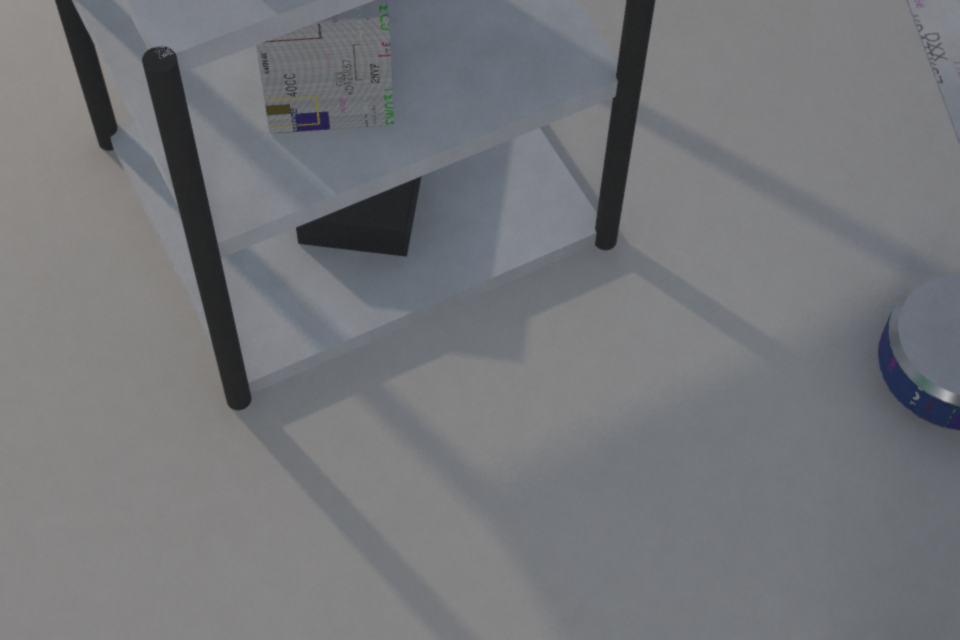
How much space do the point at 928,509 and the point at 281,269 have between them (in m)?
0.377

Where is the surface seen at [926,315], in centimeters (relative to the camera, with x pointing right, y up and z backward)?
(24.3, 0.2, -89.1)

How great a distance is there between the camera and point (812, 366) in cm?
91.3

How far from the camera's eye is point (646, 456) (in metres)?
0.883

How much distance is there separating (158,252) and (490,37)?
24.3 cm

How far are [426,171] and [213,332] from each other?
5.30 inches

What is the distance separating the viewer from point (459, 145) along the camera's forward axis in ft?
2.629

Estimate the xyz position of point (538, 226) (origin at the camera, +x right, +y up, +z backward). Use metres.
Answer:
(0.034, 0.054, -0.943)

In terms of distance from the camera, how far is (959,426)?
0.885 m

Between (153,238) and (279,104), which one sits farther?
(153,238)

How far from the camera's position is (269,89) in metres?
0.773

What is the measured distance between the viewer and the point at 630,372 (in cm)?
90.9

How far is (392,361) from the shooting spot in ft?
2.987

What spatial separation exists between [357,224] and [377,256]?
29mm

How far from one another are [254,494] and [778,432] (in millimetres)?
285

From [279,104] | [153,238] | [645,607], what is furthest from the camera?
[153,238]

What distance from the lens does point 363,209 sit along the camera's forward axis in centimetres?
91.3

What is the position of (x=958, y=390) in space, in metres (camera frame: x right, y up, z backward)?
(0.253, -0.037, -0.867)

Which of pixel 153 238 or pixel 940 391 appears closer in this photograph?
pixel 940 391

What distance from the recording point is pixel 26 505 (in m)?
0.863

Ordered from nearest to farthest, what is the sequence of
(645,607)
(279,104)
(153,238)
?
(279,104)
(645,607)
(153,238)

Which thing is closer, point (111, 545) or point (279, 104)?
point (279, 104)

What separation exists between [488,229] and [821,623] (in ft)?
0.942
